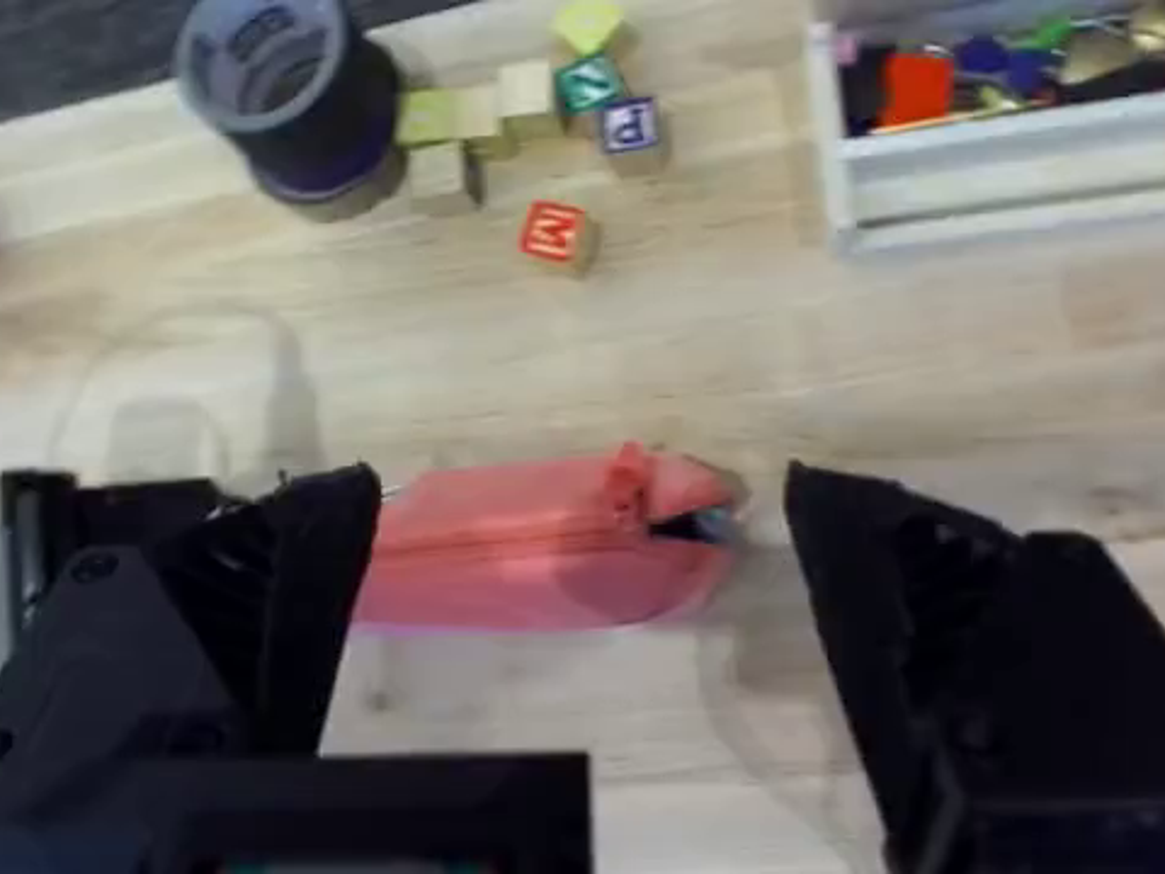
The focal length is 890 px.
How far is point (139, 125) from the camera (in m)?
0.575
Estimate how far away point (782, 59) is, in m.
0.487
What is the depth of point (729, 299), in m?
0.471
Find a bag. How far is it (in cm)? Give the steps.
Location: (561, 545)
Opposite edges: (537, 465), (546, 630)
Apparent span = √((546 - 537)² + (630 - 465)²) = 165 px
Physical span ≈ 7.5 cm
Depth = focal length · physical span / apparent span = 890 · 7.5 / 165 = 40.5 cm
